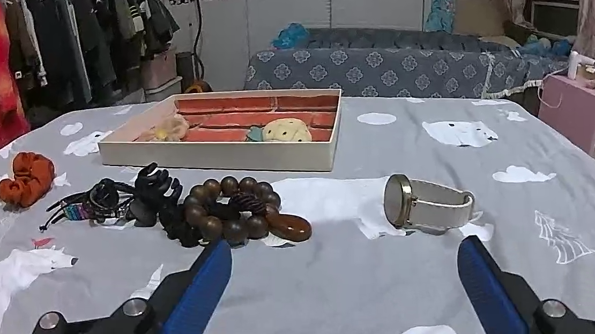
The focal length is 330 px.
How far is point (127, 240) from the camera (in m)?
0.245
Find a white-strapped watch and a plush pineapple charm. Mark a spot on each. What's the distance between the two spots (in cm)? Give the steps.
White-strapped watch: at (411, 203), depth ≈ 26.0 cm
Plush pineapple charm: at (283, 129), depth ≈ 37.2 cm
Gap across the image ≈ 13.9 cm
Depth gap = 37.2 - 26.0 = 11.2 cm
Distance = √(gap across the image² + depth gap²) = √(13.9² + 11.2²) = 17.9 cm
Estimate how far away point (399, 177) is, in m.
0.279
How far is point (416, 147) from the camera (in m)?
0.414
